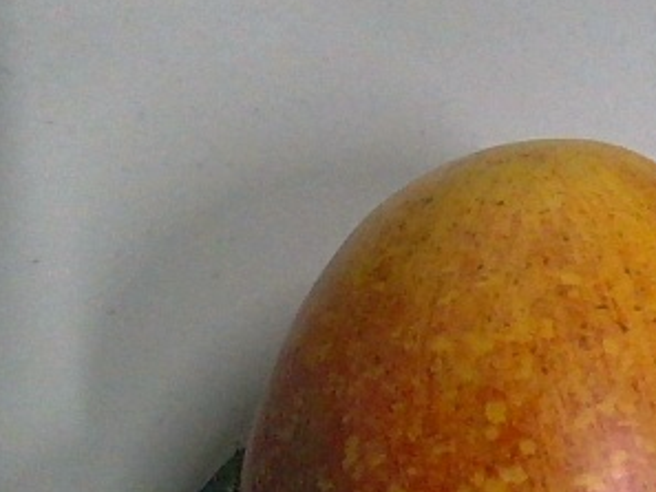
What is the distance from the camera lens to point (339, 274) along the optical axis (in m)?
0.081

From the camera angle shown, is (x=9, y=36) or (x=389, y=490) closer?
(x=389, y=490)

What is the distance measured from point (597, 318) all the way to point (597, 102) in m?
0.077

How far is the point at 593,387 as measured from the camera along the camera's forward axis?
0.065 metres

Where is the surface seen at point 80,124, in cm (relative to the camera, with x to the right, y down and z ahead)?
(-3.6, -1.8, 14.1)

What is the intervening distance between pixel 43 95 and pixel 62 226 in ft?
0.071

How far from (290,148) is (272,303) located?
2.4 cm

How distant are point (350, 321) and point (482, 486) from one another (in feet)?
0.061

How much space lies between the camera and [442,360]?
68 millimetres

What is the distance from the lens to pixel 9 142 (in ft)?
0.459

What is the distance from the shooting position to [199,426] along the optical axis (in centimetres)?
12.3

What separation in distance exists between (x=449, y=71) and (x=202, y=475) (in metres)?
0.071

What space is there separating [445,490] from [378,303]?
0.056ft

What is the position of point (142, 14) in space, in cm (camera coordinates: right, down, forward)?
(-2.8, -3.6, 14.6)

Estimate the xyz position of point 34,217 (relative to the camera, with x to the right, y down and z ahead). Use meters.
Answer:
(-0.042, -0.004, 0.136)

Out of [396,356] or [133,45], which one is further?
[133,45]

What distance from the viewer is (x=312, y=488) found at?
7.0 centimetres

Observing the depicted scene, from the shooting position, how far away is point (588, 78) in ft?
0.454

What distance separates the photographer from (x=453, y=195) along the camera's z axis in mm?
79

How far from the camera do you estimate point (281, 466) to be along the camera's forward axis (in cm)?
7.5

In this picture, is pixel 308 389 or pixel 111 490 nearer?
pixel 308 389
